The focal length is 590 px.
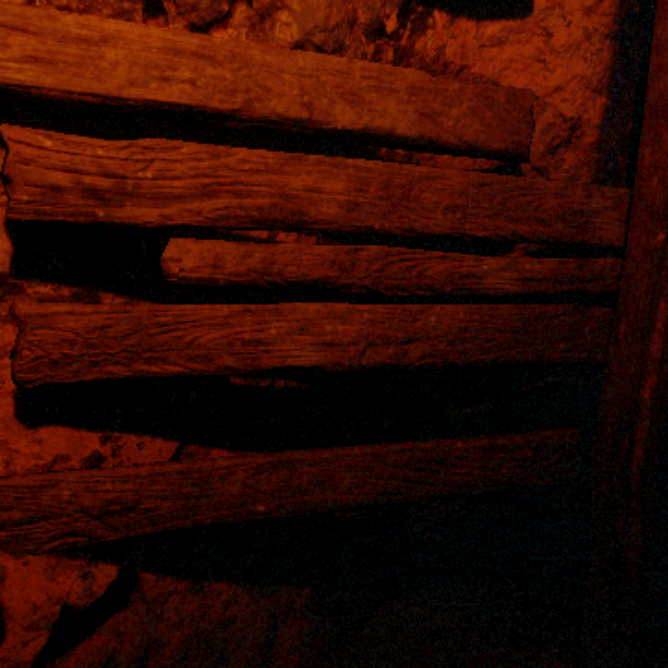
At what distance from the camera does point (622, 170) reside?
3010mm

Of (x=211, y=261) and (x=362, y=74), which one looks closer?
(x=211, y=261)

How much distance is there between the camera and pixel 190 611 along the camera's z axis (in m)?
2.16

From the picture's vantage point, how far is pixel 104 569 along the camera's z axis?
189 centimetres

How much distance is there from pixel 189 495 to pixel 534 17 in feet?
7.68

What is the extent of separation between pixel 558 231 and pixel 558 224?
0.09 feet

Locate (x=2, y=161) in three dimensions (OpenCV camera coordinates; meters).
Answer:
(-1.01, -0.52, 1.78)

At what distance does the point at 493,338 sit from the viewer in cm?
240

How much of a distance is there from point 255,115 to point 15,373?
1085 millimetres

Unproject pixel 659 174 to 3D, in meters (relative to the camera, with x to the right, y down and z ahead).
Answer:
(1.22, -0.59, 2.40)

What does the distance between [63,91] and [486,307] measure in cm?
163

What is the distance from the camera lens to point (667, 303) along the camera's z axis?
7.76 ft

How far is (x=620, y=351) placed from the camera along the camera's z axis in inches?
98.6

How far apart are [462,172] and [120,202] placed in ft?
4.02

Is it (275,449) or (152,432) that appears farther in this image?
(275,449)

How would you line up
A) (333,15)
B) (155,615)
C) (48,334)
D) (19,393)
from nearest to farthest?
1. (48,334)
2. (19,393)
3. (155,615)
4. (333,15)

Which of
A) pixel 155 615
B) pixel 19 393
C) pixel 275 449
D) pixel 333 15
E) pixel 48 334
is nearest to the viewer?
pixel 48 334

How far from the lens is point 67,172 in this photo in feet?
5.58

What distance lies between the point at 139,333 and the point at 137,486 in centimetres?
50

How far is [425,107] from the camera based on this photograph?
216 centimetres

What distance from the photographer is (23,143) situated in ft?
5.40

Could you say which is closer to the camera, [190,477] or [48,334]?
[48,334]

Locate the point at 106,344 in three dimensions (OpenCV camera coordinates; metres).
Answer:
(-0.71, 0.04, 1.78)
